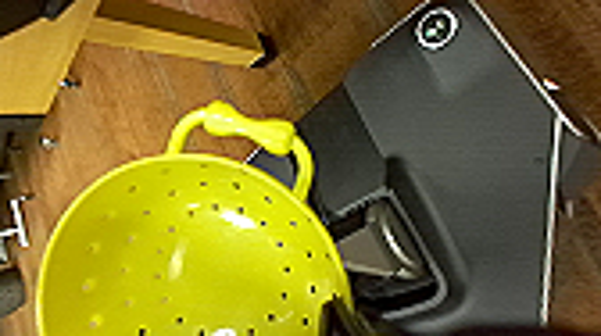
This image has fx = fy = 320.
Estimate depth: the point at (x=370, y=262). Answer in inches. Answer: 16.1 inches
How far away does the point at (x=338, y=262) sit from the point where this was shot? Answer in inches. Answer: 5.1 inches
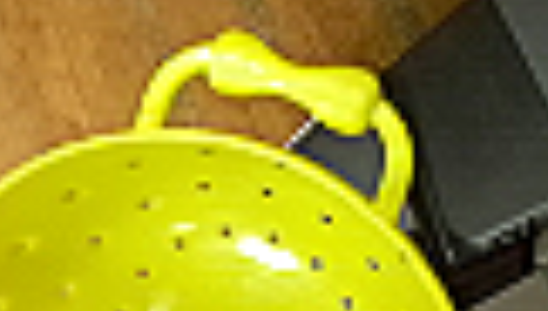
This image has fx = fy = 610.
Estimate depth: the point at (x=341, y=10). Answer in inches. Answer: 40.4 inches
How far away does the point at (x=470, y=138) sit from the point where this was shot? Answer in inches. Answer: 23.4 inches
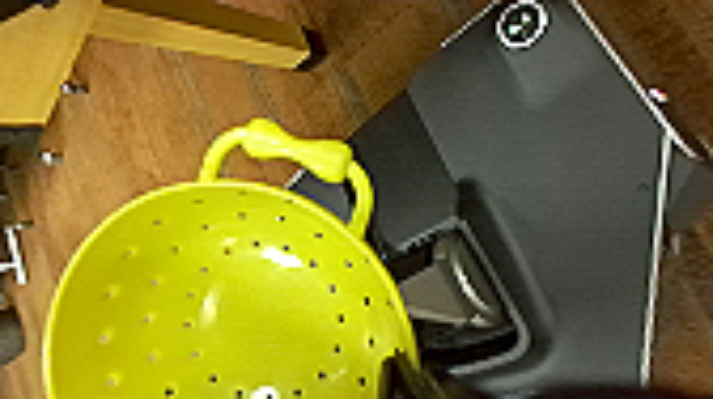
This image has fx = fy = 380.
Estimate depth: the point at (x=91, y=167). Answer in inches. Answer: 82.9 inches
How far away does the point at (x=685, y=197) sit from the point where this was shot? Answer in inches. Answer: 15.7 inches
